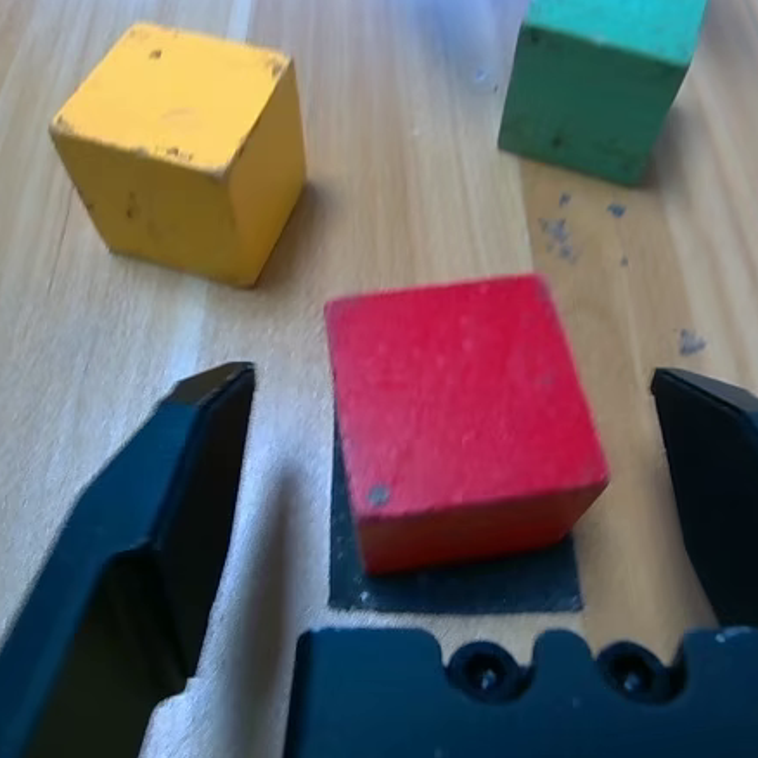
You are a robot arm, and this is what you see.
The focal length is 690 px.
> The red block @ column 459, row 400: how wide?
0.042 meters.
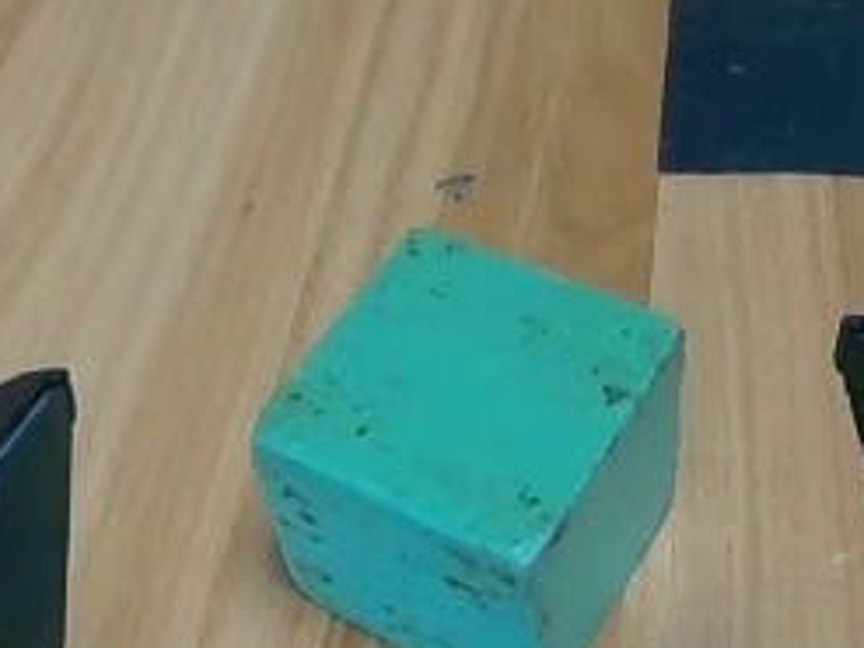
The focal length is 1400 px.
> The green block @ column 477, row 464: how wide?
0.056 meters.
